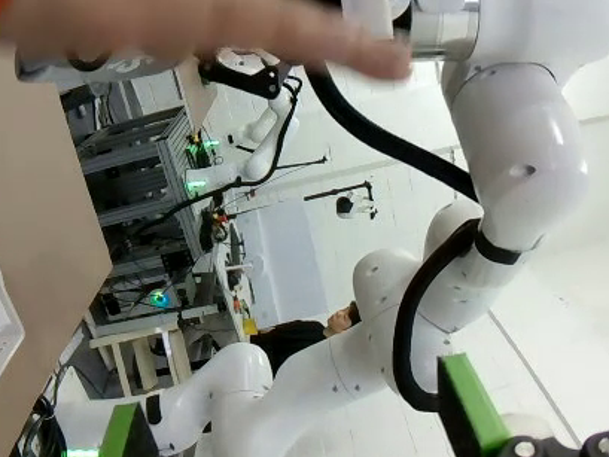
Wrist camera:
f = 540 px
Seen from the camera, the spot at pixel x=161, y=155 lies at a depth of 7.9 feet.
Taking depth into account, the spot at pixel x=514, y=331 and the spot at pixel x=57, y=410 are 11.6 feet apart.
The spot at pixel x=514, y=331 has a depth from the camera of 12.3 feet.
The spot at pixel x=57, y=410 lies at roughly 2.7 feet from the camera.
